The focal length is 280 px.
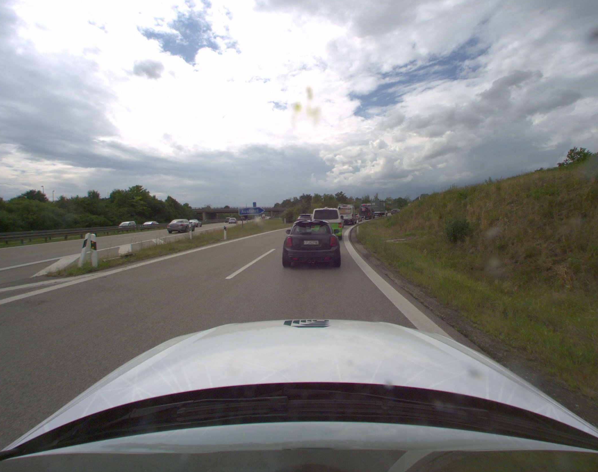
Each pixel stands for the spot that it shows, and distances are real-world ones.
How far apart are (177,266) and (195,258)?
1.45 m

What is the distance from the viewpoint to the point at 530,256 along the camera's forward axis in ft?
25.5

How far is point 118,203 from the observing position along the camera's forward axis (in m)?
73.3

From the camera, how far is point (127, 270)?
832 centimetres

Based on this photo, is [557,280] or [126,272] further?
[126,272]

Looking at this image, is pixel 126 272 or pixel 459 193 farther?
pixel 459 193

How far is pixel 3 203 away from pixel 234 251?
5402 centimetres

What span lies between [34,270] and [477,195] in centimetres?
1939

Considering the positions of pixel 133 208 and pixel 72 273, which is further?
pixel 133 208

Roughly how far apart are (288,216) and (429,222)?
53.2 m

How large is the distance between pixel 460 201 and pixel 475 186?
4.63 feet

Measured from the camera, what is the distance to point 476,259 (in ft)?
29.8

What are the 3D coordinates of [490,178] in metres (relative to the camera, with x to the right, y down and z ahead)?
(11.51, -3.44, 16.18)

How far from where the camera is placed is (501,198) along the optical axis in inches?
504

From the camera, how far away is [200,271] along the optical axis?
8013 millimetres

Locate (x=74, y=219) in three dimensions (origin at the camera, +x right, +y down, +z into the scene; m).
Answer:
(-42.33, -3.13, 52.68)

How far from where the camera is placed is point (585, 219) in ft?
24.6

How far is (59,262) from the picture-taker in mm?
10144

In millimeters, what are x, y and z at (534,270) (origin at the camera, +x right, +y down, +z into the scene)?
(6118, 877, 7183)

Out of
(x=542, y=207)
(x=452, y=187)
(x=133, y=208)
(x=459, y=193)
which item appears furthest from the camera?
(x=133, y=208)

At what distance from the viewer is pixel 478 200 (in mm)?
14401

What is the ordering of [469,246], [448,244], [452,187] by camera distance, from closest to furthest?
[469,246] < [448,244] < [452,187]

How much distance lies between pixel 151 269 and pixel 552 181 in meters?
14.9
